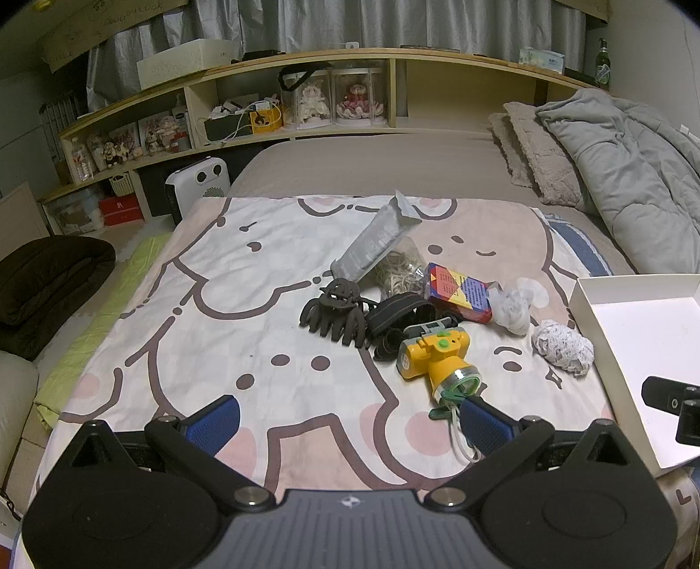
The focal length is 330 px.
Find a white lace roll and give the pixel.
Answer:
(563, 346)

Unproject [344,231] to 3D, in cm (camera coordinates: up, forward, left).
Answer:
(8.6, 54.2, 0.8)

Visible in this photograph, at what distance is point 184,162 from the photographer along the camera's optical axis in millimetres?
1091

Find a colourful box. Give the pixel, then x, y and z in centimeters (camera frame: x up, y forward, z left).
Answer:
(460, 292), at (-0.8, 38.9, -13.4)

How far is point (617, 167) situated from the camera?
0.54 meters

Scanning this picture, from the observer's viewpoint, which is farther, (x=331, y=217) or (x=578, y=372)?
(x=331, y=217)

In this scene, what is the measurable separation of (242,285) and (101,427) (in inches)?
14.79

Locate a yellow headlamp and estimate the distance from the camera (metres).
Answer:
[433, 354], 0.302 metres

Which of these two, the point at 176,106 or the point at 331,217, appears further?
the point at 176,106

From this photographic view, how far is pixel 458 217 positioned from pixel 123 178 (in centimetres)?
129.9

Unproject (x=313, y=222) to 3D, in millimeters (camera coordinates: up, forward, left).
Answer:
(107, 563, 62)

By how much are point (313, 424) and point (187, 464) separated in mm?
231

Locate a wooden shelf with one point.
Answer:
(332, 131)

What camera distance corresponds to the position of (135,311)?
15.42 inches

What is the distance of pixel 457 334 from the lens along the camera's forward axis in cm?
31.6

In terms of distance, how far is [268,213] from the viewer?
1.920 ft

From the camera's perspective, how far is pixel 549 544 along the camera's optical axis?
0.117 ft

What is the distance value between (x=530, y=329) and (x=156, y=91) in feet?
4.21

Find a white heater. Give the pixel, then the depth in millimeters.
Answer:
[199, 184], 978 millimeters

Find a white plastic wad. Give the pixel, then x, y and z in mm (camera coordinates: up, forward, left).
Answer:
(512,305), at (-21, 357, -189)

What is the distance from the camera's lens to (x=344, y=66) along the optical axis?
962 mm

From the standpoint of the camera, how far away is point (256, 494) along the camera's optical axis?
0.06 meters

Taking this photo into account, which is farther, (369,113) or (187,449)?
(369,113)
